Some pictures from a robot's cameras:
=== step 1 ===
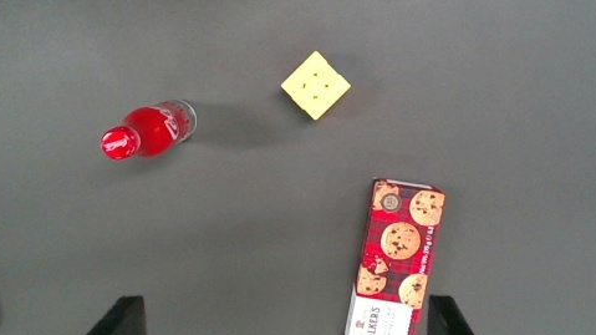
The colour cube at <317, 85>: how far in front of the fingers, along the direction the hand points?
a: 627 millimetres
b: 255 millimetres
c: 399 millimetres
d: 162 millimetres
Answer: c
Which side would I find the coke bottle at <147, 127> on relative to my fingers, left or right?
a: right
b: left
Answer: b
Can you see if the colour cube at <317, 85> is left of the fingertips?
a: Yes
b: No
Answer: b
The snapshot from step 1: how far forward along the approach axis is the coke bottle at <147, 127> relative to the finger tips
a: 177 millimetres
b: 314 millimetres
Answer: b
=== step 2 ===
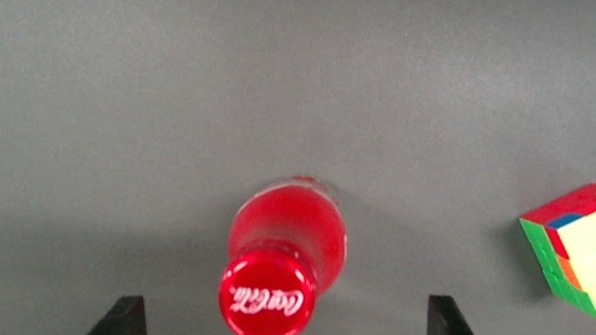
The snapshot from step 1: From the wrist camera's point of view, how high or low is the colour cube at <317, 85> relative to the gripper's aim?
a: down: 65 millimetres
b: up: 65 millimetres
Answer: b
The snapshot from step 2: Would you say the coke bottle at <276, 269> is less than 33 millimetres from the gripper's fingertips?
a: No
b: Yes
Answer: b
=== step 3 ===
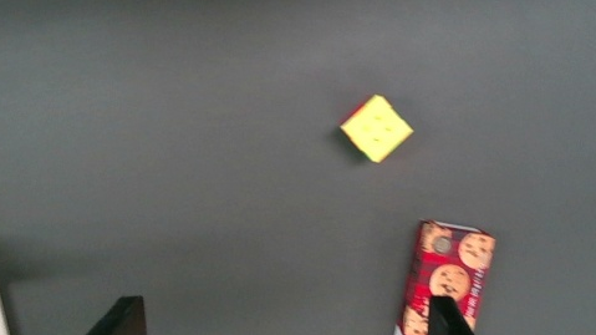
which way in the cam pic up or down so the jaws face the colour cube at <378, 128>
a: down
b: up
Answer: b
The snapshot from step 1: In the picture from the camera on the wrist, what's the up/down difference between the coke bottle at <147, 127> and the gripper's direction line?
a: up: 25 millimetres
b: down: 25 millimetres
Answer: a
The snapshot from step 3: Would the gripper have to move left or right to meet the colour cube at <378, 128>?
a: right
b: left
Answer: a
